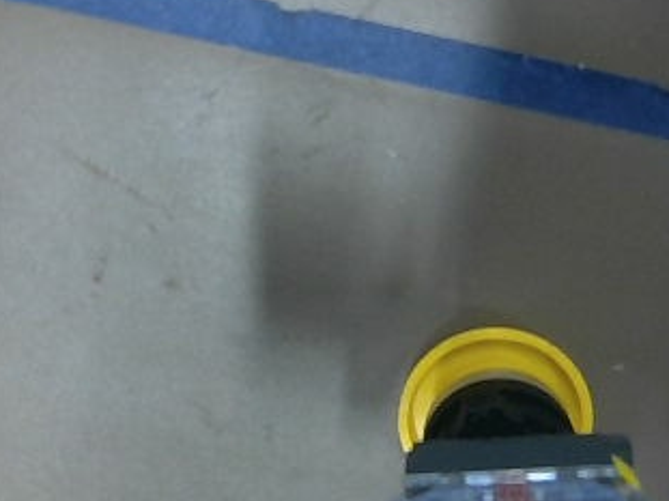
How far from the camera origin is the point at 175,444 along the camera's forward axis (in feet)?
0.693

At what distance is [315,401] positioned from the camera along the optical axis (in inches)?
8.10

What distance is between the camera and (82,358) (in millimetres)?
208

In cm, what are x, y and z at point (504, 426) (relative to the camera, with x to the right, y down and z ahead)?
(3.0, 3.1, 17.6)

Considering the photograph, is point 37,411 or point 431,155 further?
point 37,411

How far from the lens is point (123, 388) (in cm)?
20.9

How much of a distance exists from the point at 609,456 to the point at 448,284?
0.180 feet

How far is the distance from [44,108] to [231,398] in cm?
6.8

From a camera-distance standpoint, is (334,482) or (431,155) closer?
(431,155)

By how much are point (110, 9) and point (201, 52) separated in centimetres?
1.8

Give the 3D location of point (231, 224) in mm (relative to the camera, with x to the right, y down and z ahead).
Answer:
(-20, -5, 197)

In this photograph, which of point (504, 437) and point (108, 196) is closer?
point (504, 437)

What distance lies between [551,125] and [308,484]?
9.0 cm

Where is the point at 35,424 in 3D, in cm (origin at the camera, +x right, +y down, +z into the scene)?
(-6.1, 3.6, 21.3)

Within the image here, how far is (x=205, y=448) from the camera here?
0.211 meters

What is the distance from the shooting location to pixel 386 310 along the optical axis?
0.199m

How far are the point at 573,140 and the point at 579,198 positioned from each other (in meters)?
0.011

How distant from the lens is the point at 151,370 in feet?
0.679

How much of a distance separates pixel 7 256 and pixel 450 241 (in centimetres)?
8.8

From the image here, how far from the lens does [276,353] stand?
20.4 centimetres

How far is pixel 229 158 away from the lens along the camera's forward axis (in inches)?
7.61
